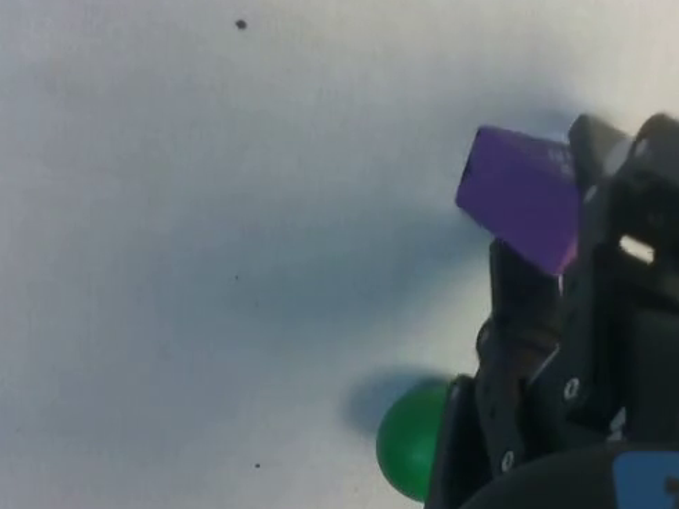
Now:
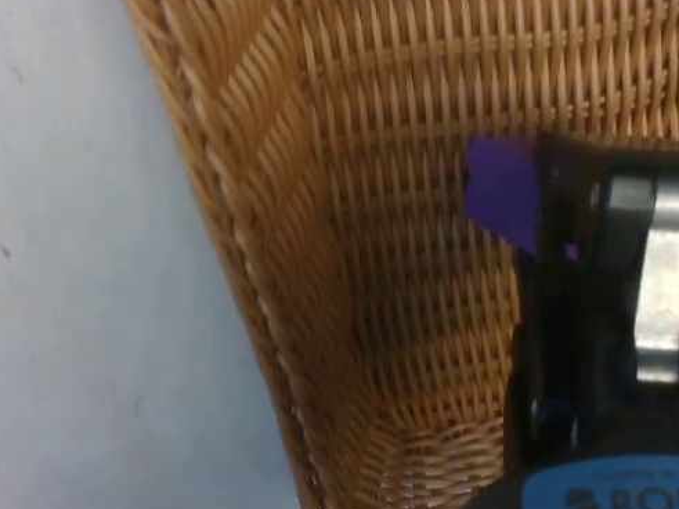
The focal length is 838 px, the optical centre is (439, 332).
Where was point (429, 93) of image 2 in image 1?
out of view
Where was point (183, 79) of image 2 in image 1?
out of view
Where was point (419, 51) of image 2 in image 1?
out of view
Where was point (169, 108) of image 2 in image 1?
out of view
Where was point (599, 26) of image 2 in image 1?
out of view
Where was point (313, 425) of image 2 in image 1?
out of view
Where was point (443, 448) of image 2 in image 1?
out of view
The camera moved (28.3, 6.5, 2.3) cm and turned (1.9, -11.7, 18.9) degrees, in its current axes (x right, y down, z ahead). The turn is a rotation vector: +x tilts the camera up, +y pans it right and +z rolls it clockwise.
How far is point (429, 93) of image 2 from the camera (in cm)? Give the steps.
Match in image 1: out of view, so can't triangulate
Depth ~ 27.4 cm
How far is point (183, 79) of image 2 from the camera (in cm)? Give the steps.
Match in image 1: out of view, so can't triangulate
Depth ~ 21.3 cm
